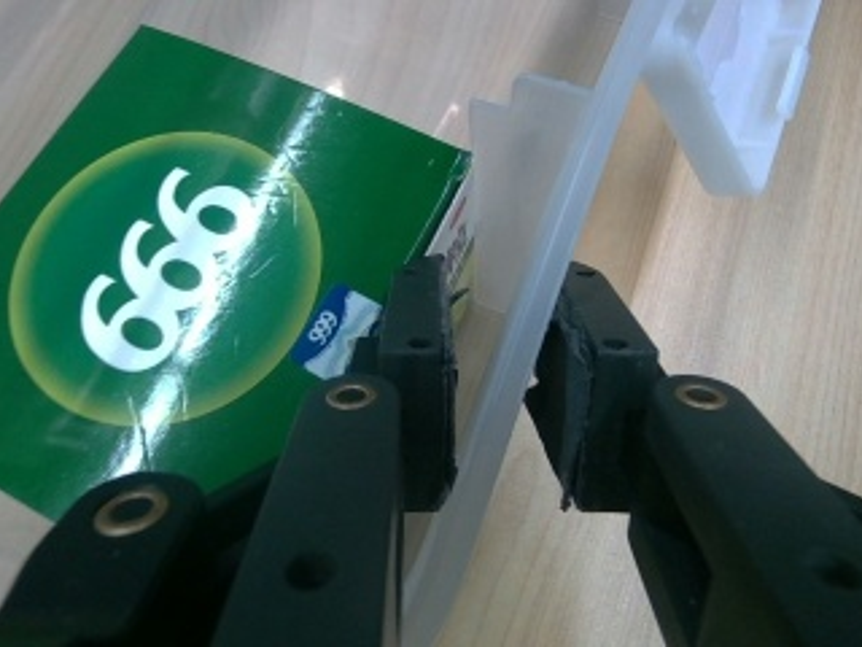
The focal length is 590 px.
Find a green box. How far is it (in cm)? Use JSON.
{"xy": [222, 203], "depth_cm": 10.2}
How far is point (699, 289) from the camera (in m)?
0.180
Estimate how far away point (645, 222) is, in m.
0.188
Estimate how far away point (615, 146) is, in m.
0.197
